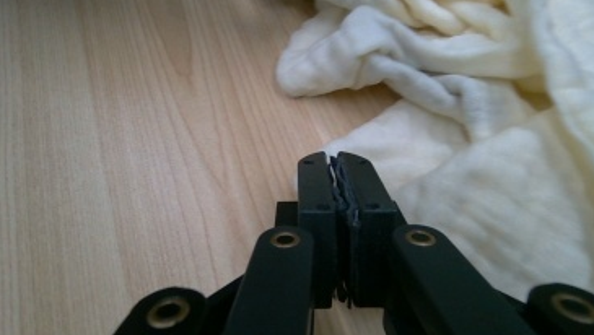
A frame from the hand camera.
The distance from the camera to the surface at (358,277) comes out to 2.9 inches.
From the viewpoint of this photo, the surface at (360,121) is 4.8 inches away.
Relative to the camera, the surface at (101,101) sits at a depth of 5.6 inches.
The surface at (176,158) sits 5.0 inches from the camera.
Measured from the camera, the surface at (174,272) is 4.4 inches away.
